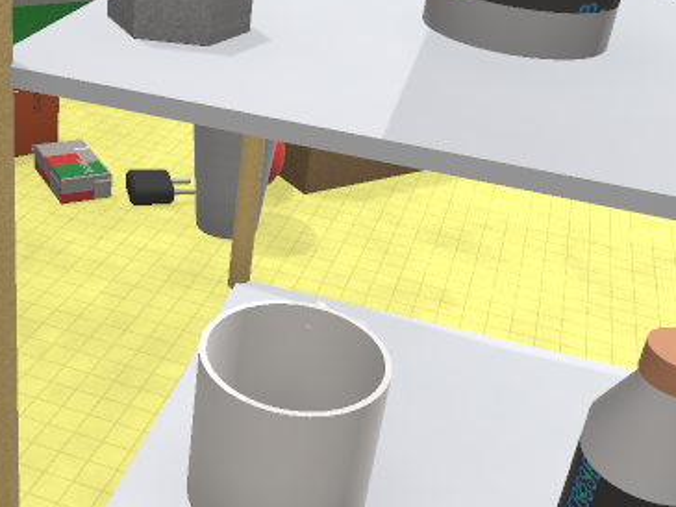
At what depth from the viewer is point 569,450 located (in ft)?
1.764

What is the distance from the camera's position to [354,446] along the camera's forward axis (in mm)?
420

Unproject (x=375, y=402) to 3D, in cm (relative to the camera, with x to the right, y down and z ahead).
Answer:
(1.5, 6.3, 41.6)

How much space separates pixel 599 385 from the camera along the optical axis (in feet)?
1.954

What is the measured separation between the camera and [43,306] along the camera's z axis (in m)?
0.588

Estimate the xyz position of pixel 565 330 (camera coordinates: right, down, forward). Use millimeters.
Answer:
(149, 50, 656)

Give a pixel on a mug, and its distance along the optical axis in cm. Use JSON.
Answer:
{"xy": [282, 456], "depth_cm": 40.8}

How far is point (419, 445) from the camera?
0.522m

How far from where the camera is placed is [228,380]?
18.79 inches

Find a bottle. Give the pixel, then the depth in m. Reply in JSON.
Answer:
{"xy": [636, 493], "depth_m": 0.390}

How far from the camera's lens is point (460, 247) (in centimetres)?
73.8

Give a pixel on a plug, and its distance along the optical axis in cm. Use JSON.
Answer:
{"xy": [154, 187], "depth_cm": 71.6}

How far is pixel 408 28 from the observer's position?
0.318m
